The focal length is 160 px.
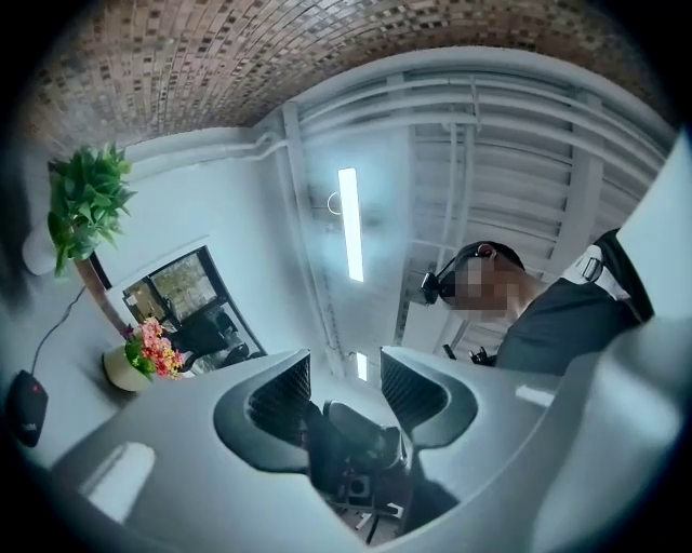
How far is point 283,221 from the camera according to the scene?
8.206 feet

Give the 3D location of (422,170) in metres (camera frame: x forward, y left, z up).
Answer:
(1.433, -0.766, 1.079)

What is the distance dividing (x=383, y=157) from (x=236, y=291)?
265.8 cm

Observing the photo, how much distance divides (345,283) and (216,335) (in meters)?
2.10

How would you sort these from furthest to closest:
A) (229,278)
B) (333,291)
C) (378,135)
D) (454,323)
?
1. (333,291)
2. (229,278)
3. (454,323)
4. (378,135)

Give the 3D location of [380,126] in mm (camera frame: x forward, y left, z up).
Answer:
(1102, -274, 1266)

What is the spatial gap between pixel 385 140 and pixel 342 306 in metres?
2.87

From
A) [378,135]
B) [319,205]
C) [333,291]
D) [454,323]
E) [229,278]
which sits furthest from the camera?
[333,291]

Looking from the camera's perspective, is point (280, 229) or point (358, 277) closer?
point (358, 277)

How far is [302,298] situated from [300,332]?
885 millimetres

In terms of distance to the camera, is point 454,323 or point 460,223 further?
point 454,323

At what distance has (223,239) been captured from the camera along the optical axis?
1809 mm

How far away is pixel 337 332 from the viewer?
4004 mm

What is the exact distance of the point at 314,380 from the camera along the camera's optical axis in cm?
417.6

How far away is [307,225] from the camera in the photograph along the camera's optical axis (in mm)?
2164

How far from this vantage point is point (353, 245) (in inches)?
66.48

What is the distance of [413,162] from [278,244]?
2242 millimetres

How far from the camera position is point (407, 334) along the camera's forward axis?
2261mm

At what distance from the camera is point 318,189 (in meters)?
2.28

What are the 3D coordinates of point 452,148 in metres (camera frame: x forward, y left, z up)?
(0.942, -0.805, 0.972)

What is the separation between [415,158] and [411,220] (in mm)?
662

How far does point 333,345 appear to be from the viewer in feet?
12.14

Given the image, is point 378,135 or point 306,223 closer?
point 378,135
